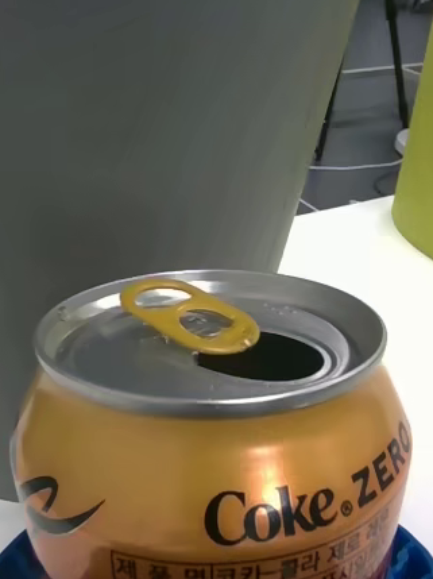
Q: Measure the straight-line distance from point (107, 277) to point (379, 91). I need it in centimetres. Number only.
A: 362.6
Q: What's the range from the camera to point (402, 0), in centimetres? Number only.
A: 377.4
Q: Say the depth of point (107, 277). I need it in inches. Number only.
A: 5.4
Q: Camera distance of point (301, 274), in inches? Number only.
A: 13.5
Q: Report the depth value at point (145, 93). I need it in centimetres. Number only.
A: 11.1
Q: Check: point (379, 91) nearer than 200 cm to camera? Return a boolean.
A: False
